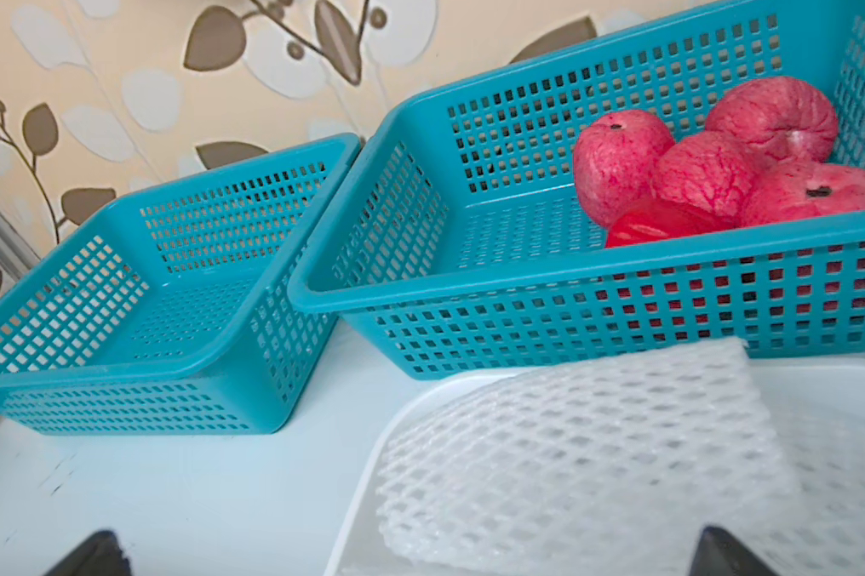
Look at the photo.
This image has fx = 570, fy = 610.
* **fingertip-to-bare round red-pink apple located at (620, 148) distance:** 13.5 in
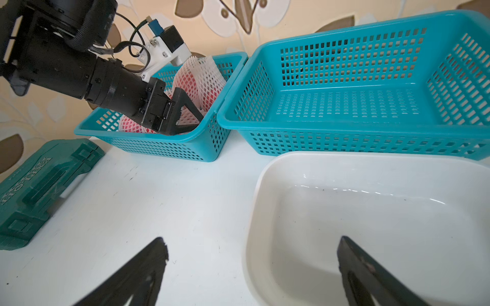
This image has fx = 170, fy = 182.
* **fingertip-to-white tray located at (409, 204) distance:** 9.1 in
